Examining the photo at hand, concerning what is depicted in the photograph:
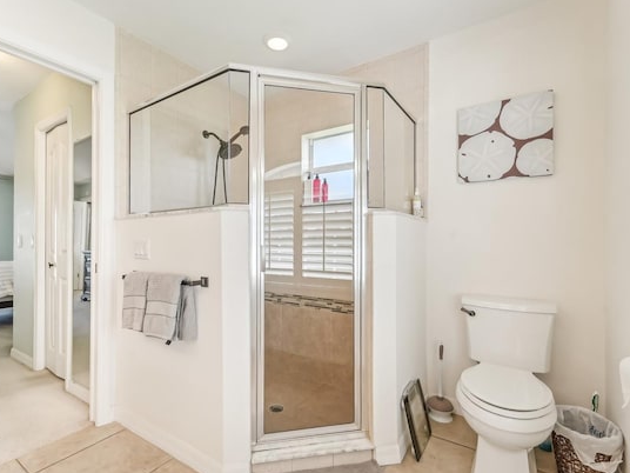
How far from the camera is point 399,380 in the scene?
5.67 ft

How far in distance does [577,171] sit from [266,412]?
7.03 feet

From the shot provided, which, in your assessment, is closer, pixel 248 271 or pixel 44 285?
pixel 248 271

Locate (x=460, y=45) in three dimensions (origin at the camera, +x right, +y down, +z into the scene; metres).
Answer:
(0.95, -1.26, 2.17)

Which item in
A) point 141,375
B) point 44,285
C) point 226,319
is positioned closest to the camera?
point 226,319

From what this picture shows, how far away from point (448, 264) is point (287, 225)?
3.63ft

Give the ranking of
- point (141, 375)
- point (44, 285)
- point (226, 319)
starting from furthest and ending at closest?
point (44, 285), point (141, 375), point (226, 319)

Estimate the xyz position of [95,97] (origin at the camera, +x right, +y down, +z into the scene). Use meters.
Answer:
(-1.37, -0.86, 1.95)

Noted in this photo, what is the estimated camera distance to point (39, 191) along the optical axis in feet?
8.83

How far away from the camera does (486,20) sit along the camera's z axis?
6.82ft

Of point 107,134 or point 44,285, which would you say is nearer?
point 107,134

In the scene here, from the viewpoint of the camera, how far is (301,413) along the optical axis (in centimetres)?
179

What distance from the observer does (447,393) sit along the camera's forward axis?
2182 mm

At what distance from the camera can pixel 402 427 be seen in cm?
175

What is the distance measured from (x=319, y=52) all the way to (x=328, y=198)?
117cm

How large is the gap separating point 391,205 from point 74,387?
2.60 meters

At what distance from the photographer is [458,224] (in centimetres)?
215

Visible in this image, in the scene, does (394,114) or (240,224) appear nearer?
(240,224)

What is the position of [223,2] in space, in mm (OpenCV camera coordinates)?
(-541, -1374, 1882)

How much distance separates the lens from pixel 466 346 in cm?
211

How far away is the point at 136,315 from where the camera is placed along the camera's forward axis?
67.4 inches

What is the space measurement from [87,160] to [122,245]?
2.27 feet

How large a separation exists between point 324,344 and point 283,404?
44 cm
